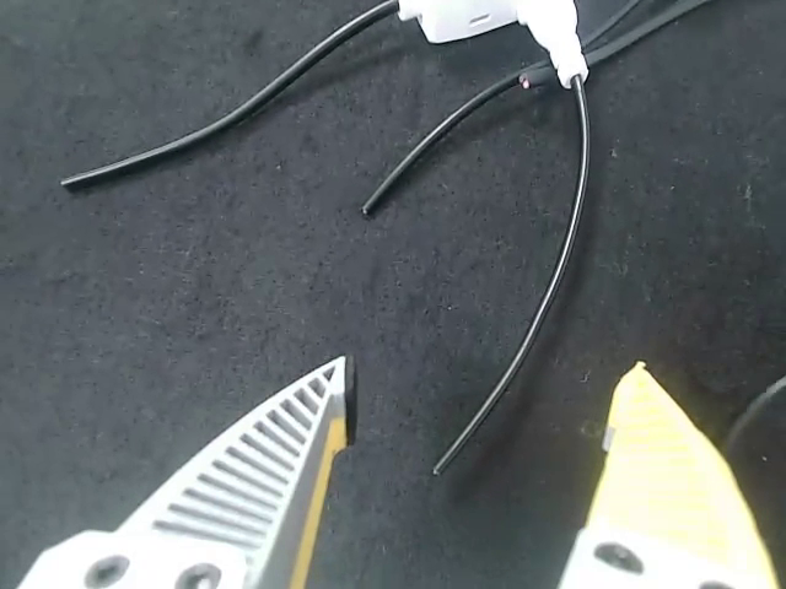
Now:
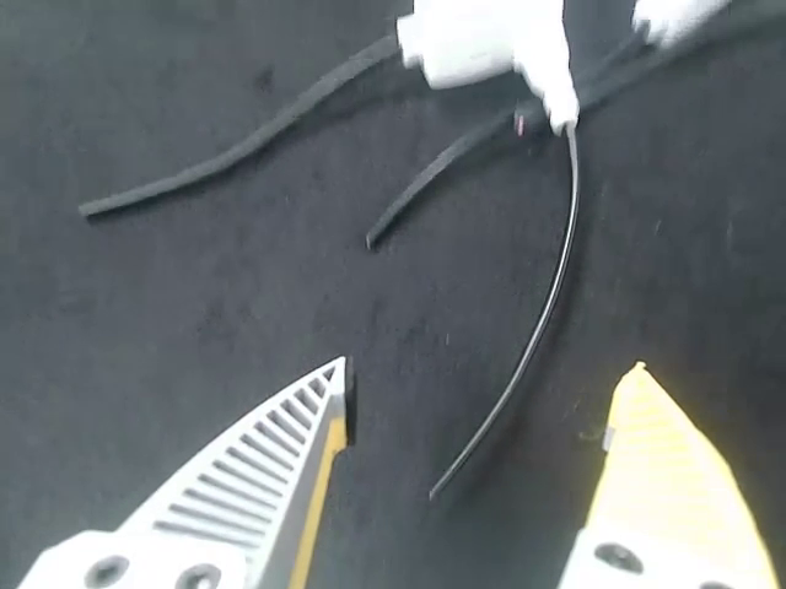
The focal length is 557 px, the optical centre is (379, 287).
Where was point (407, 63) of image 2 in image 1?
[403, 24]
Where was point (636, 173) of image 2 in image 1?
[648, 134]
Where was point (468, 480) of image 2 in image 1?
[472, 457]
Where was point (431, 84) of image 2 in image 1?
[430, 42]
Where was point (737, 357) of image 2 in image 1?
[756, 326]
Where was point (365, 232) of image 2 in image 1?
[361, 199]
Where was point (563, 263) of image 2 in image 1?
[571, 232]
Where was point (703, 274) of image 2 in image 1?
[719, 239]
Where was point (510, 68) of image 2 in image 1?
[513, 24]
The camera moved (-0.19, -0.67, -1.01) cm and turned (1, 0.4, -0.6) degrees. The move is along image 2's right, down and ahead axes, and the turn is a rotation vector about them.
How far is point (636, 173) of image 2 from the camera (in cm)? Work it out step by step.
Same point in image 1: (648, 134)
Lens distortion: small
With the camera's turn undone = (648, 134) rotated by (-1, -0.4, 0.6) degrees = (644, 148)
Disparity in y = 148 - 173 = -25 px
Pixels from centre = 148 - 287 = -139 px
Depth = (focal length * move down - pixels from centre * move ahead) / disparity = (557 * (-0.67) - (-139) * (-1.01)) / (-25) = (-373.19 - 140.39) / (-25) = -513.58 / (-25) = 20.5 cm
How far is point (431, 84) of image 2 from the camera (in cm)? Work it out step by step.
Same point in image 1: (430, 42)
Lens distortion: small
With the camera's turn undone = (430, 42) rotated by (-1, -0.4, 0.6) degrees = (428, 54)
Disparity in y = 54 - 84 = -30 px
Pixels from centre = 54 - 287 = -233 px
Depth = (focal length * move down - pixels from centre * move ahead) / disparity = (557 * (-0.67) - (-233) * (-1.01)) / (-30) = (-373.19 - 235.33) / (-30) = -608.52 / (-30) = 20.3 cm
